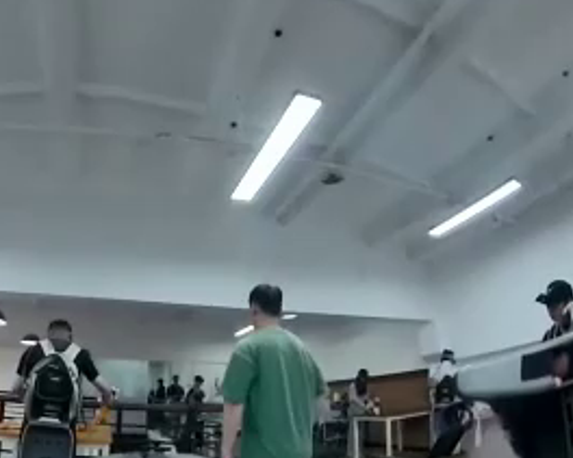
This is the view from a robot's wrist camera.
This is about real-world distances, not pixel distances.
Question: How long would a straight line from point x=3, y=268 to point x=415, y=402 be? A rough figure will do.
Answer: 6.3 m

Question: Say whether point x=415, y=402 sits closer to the lens than point x=53, y=40 does. Write 1 for yes and 0 for no.
Answer: 0

Question: If I'm looking through this camera, how far away is point x=185, y=168? A rough figure will do.
Answer: 3.7 m

Question: Please tell me the depth of point x=378, y=187 as seen from the camera. A rough figure will do.
Answer: 4.6 m

Question: How far does point x=87, y=252 lie from the point of view of this shot? A rough figure will do.
Answer: 3.1 m

Question: I want to know how far point x=276, y=304 is from the camera. A rough figure will do.
Answer: 1.7 m

